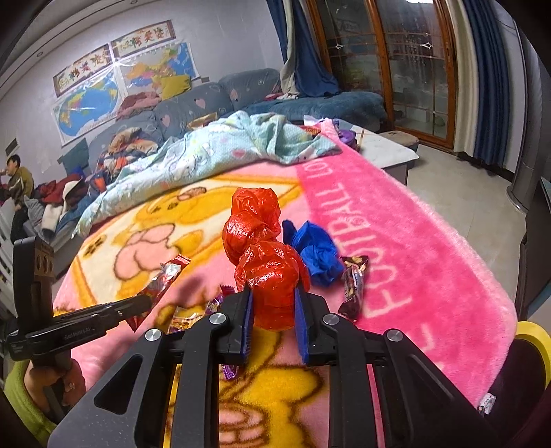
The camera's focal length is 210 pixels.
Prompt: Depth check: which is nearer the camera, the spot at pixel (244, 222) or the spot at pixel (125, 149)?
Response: the spot at pixel (244, 222)

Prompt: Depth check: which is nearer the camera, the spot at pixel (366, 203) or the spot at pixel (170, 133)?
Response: the spot at pixel (366, 203)

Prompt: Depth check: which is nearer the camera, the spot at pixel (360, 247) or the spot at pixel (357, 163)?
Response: the spot at pixel (360, 247)

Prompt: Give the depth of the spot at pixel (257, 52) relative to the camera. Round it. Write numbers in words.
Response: two hundred forty-nine centimetres

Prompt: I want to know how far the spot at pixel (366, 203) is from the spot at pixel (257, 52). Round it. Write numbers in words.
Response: three hundred fifty centimetres

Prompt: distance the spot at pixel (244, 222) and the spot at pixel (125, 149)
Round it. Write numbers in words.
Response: two hundred twelve centimetres

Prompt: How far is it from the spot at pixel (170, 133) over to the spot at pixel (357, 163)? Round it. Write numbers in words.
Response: two hundred thirty-five centimetres

